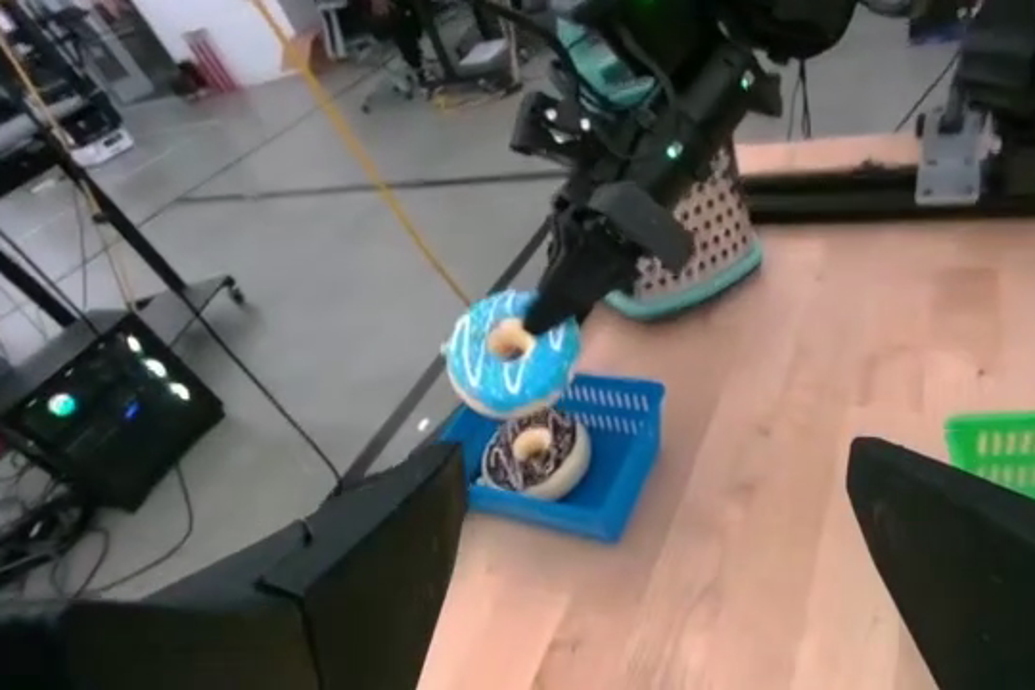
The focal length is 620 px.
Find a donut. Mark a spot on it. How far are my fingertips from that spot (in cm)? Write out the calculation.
Where the fingertips would meet: pixel (654, 459), depth ~ 11.0 cm
Donut: pixel (508, 367), depth ~ 37.8 cm
Ahead = object depth - fingertip depth = 37.8 - 11.0 = 26.8 cm
Right of the fingertips ~ -6.4 cm
Down from the fingertips ~ -0.9 cm
Straight-line distance = sqrt(ahead**2 + right**2 + down**2) = sqrt(26.8**2 + (-6.4)**2 + (-0.9)**2) = 27.6 cm
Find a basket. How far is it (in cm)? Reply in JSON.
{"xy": [612, 403], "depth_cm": 46.2}
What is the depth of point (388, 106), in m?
4.525
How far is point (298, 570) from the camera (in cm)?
6.3
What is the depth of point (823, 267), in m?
0.561
